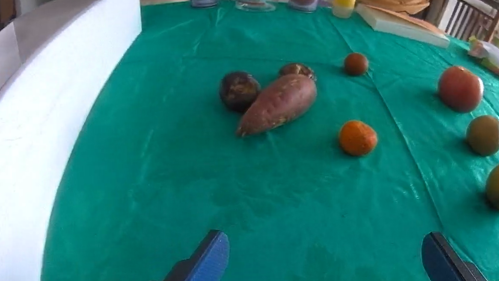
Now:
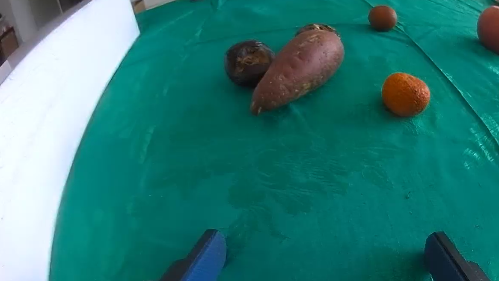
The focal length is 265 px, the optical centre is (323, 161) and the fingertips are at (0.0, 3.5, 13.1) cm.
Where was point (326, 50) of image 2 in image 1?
[302, 93]
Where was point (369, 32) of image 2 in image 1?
[341, 75]
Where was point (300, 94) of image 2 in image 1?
[276, 126]
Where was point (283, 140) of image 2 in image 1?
[258, 160]
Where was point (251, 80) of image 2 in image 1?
[239, 106]
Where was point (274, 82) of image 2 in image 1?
[258, 115]
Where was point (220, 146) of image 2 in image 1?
[208, 156]
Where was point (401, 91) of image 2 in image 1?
[353, 136]
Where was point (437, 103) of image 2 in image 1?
[382, 147]
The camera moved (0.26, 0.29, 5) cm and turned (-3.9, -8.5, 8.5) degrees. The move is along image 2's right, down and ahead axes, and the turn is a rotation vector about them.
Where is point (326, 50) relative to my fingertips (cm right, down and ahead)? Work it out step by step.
Same point in image 1: (302, 93)
Lens distortion: too large to triangulate
Depth by eye: about 16.6 cm
Right of the camera: about 0.2 cm
Down from the camera: about -7.4 cm
Offset = (right, down, depth) - fingertips = (0.2, -7.4, 16.6) - (0.0, 3.5, 13.1) = (0.2, -10.9, 3.5) cm
Between the fingers? no
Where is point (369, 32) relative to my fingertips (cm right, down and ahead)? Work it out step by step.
Same point in image 1: (341, 75)
Lens distortion: too large to triangulate
Depth by eye: about 25.6 cm
Right of the camera: about 4.9 cm
Down from the camera: about -13.8 cm
Offset = (right, down, depth) - fingertips = (4.9, -13.8, 25.6) - (0.0, 3.5, 13.1) = (4.9, -17.3, 12.5) cm
Between the fingers? no
